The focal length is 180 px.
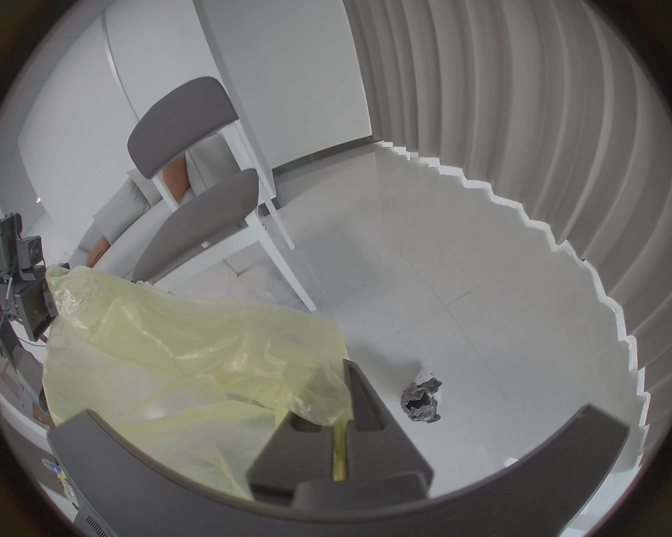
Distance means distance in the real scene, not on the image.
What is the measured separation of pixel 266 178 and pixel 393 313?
1066 mm

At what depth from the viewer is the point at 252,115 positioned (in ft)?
3.963

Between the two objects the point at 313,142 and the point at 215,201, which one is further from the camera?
the point at 313,142

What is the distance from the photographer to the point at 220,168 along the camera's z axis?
2.878 ft

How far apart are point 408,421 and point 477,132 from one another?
129.3cm

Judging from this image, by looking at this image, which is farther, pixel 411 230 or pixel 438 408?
pixel 411 230

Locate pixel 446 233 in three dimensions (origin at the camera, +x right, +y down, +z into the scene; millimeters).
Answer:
(492, -159, 720)

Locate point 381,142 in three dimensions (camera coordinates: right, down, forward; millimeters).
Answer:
(498, -1374, 1694)

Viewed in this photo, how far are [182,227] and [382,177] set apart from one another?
119.5 cm

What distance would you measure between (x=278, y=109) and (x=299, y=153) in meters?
0.468

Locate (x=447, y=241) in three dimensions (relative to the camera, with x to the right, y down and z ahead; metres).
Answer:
(0.473, -0.118, 0.692)

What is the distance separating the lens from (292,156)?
5.209ft

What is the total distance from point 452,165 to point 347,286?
1.129 meters

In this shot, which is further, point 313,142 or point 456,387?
point 313,142

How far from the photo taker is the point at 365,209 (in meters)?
0.961

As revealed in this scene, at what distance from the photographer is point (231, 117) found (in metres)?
0.415

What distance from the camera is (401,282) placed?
0.633 meters

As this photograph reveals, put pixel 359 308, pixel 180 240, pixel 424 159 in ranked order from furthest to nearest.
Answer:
pixel 424 159
pixel 359 308
pixel 180 240

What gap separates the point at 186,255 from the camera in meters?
0.319

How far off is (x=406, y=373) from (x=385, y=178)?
115.9 centimetres

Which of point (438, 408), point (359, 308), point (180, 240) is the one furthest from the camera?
point (359, 308)

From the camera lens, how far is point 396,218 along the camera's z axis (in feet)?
2.809

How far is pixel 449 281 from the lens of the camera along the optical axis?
582mm
